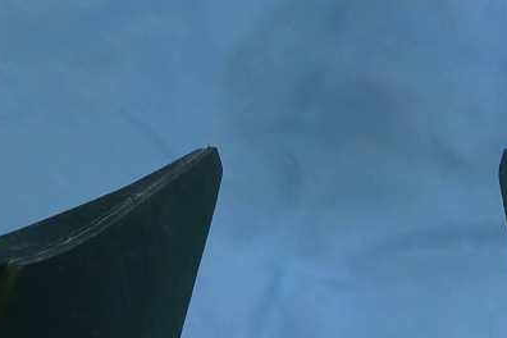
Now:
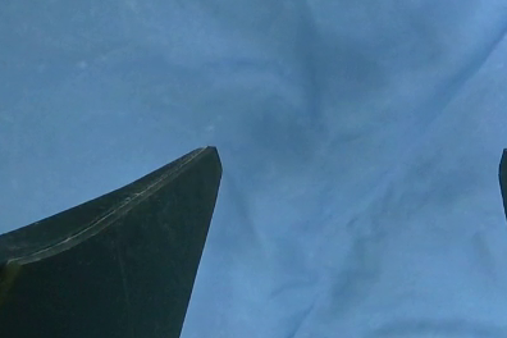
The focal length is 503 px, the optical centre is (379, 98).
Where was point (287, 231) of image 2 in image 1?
hidden
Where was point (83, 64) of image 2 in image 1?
out of view
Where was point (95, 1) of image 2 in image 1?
out of view
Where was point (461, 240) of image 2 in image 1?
[387, 150]
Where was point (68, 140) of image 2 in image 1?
out of view
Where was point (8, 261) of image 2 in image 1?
on the gripper
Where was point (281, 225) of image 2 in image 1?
hidden
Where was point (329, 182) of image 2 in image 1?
[224, 117]
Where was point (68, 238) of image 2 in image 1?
on the gripper
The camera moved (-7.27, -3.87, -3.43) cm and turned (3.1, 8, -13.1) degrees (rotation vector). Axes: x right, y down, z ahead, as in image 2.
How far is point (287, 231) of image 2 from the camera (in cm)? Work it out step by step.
In image 1: hidden, so can't triangulate
Depth by eye: about 23.9 cm
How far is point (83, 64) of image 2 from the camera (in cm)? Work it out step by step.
In image 1: out of view, so can't triangulate
Depth by eye: about 21.9 cm
